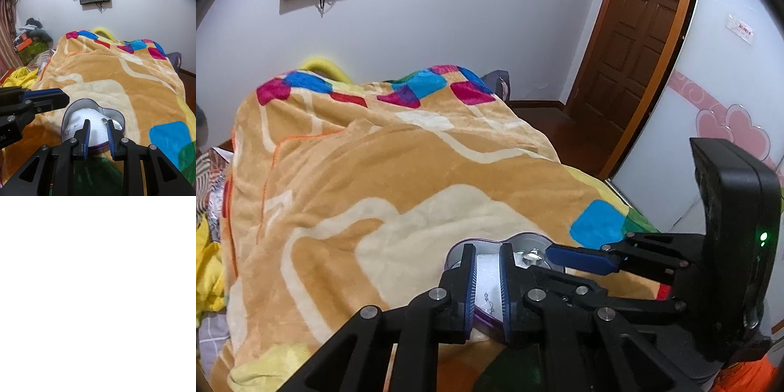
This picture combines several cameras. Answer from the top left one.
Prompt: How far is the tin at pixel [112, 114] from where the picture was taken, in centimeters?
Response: Roughly 15.1 cm.

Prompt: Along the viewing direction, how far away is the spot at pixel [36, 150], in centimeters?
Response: Roughly 12.2 cm.

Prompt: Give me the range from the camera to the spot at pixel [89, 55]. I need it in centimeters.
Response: Roughly 28.1 cm.

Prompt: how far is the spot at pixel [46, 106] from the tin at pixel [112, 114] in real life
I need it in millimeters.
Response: Roughly 103 mm.

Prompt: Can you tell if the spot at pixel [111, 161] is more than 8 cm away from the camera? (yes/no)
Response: Yes.

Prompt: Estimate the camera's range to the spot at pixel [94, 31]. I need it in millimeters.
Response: Roughly 1095 mm.

